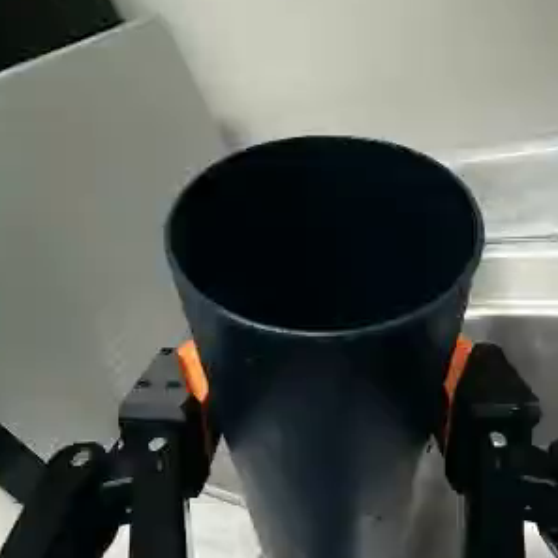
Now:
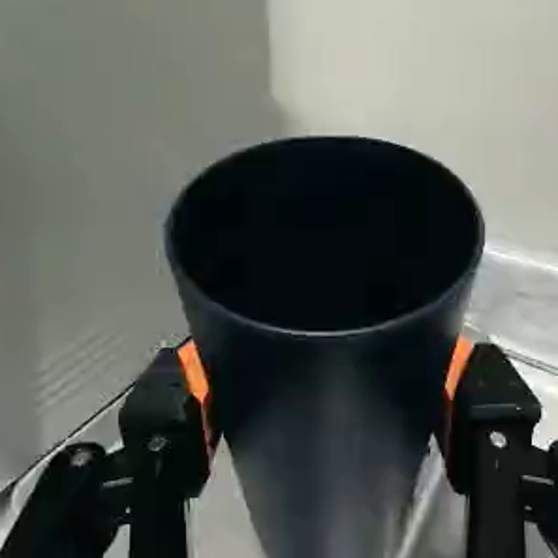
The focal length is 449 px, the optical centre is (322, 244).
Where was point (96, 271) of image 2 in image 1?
[121, 279]
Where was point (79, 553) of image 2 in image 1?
on the gripper
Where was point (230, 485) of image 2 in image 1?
hidden
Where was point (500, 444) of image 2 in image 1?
on the gripper
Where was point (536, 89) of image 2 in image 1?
[398, 26]
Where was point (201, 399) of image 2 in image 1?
on the gripper
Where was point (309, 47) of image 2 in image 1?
[226, 64]
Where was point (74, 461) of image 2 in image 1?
on the gripper
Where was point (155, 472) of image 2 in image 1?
on the gripper
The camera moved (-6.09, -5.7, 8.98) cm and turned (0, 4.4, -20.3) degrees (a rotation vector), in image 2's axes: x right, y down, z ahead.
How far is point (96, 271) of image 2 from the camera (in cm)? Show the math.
In image 1: (121, 279)
Lens distortion: small
Corrected for the turn = (121, 279) rotated by (0, -4.4, 20.3) degrees = (79, 199)
Shift in y = 199 − 271 = -72 px
Pixels from centre = 199 − 244 = -45 px
Depth = (focal length × move down − pixels from centre × move ahead) ÷ shift = (449 × (-5.7) − (-45) × 8.98) ÷ (-72) = (-2559.3 − (-404.1)) ÷ (-72) = -2155.2 ÷ (-72) = 29.9 cm
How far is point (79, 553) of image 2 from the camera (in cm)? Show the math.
In image 1: it moves with the camera, so can't triangulate
Estimated depth ≈ 11.0 cm
